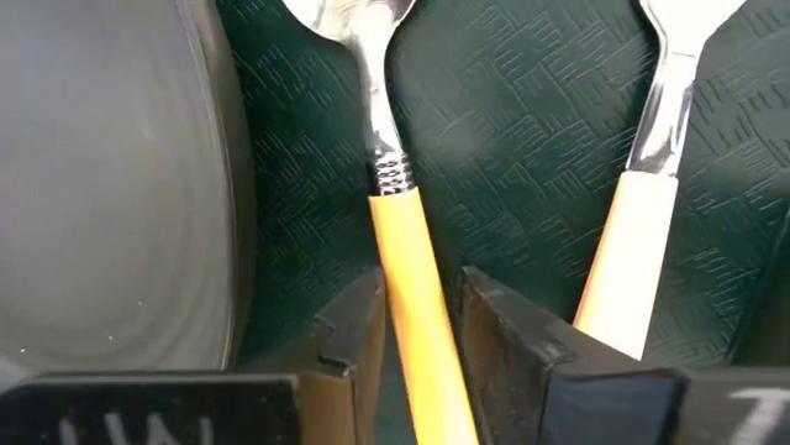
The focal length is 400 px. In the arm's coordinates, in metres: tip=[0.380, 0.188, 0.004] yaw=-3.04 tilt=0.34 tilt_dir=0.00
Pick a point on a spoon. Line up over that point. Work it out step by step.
Spoon: at (398, 235)
Going straight down, the gripper lands at: (432, 290)
Offset right in the image ≈ -0.009 m
Offset up in the image ≈ 0.017 m
Image right, in the arm's axes = (cos(yaw), sin(yaw)) = (cos(-3.04), sin(-3.04)) = (-0.995, -0.101)
Image up, in the arm's axes = (-sin(yaw), cos(yaw)) = (0.101, -0.995)
Move = offset right × image right + offset up × image up = -0.009 × (-0.995, -0.101) + 0.017 × (0.101, -0.995) = (0.011, -0.016) m
Goal = tip + move = (0.380, 0.188) + (0.011, -0.016) = (0.391, 0.172) m
Length of the move = √(0.011² + (-0.016)²) = 0.019 m
Lined up already (within 0.02 m)? 0.019 < 0.02, so yes
